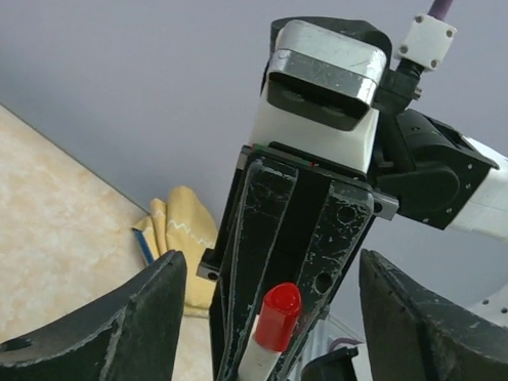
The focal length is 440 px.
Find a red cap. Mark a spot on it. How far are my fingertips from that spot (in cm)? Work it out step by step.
Where the fingertips would meet: at (271, 261), depth ≈ 14.9 cm
Red cap: at (281, 308), depth ≈ 14.4 cm
Ahead = object depth - fingertip depth = 14.4 - 14.9 = -0.5 cm
Right of the fingertips ≈ 0.3 cm
Down from the fingertips ≈ 1.5 cm
Straight-line distance = sqrt(ahead^2 + right^2 + down^2) = sqrt((-0.5)^2 + 0.3^2 + 1.5^2) = 1.6 cm
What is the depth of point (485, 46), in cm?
60.9
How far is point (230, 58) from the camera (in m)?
0.67
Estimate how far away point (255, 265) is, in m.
0.20
